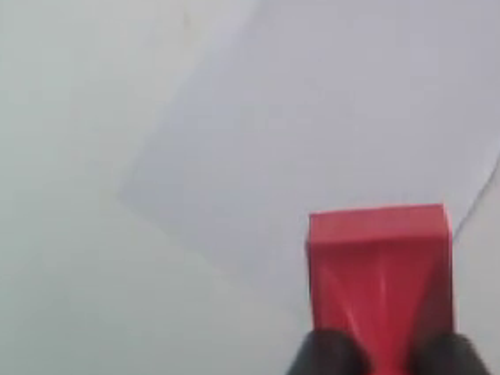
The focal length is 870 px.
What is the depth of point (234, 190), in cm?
30.0
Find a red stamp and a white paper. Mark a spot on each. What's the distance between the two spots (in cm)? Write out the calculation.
Red stamp: at (378, 273), depth: about 11.4 cm
White paper: at (366, 69), depth: about 28.7 cm
Gap in the image plane: about 5.4 cm
Depth gap = 28.7 - 11.4 = 17.3 cm
Total distance = sqrt(gap in the image plane^2 + depth gap^2) = sqrt(5.4^2 + 17.3^2) = 18.1 cm
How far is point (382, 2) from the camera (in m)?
0.283
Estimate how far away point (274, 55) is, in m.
0.291
